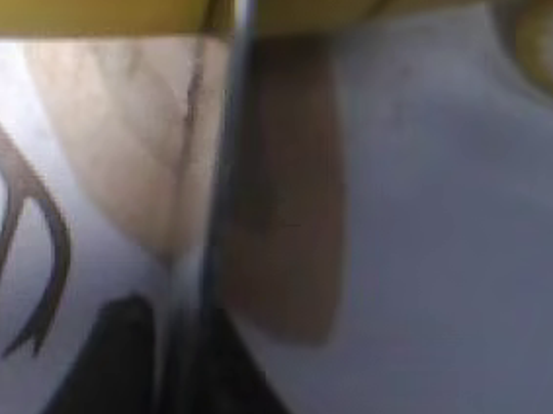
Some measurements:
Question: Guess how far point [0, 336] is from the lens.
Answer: Approximately 12.8 centimetres

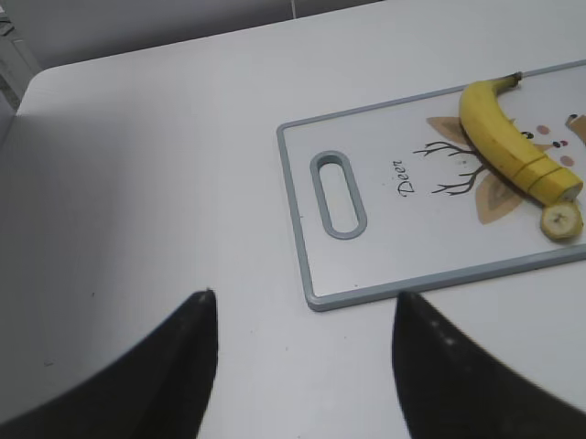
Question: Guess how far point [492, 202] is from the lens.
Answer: Approximately 38.2 centimetres

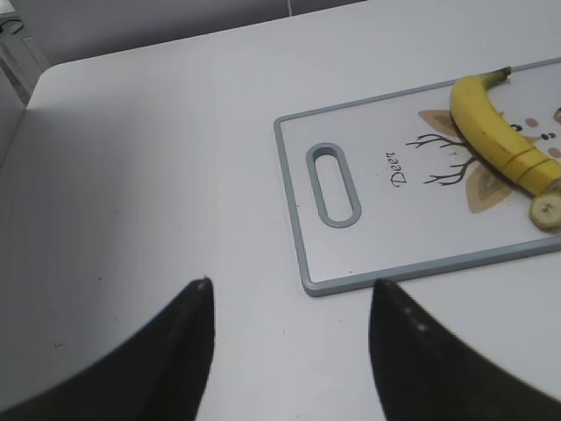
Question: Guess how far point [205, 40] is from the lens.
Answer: Approximately 61.3 centimetres

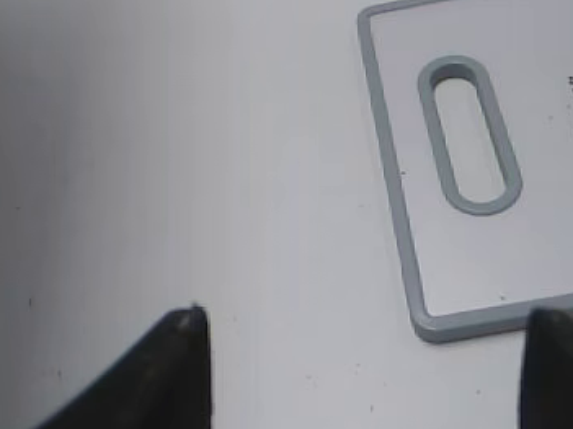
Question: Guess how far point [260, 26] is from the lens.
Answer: Approximately 48.7 centimetres

